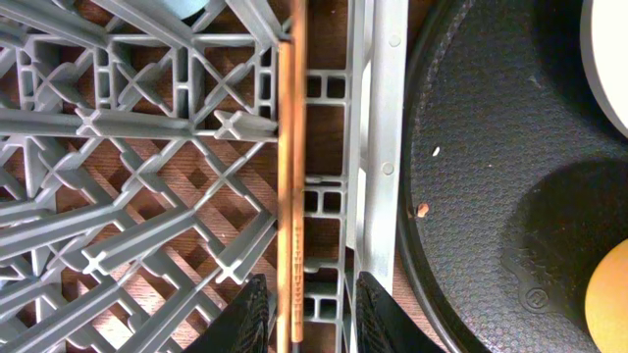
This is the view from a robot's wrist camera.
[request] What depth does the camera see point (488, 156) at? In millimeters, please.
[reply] 193 mm
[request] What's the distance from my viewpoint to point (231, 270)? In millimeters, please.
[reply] 115 mm
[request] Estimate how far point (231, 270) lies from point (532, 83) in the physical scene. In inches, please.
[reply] 7.7 in
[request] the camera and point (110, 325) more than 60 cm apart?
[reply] no
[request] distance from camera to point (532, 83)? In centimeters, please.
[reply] 18.7 cm
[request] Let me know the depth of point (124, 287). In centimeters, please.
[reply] 22.2 cm
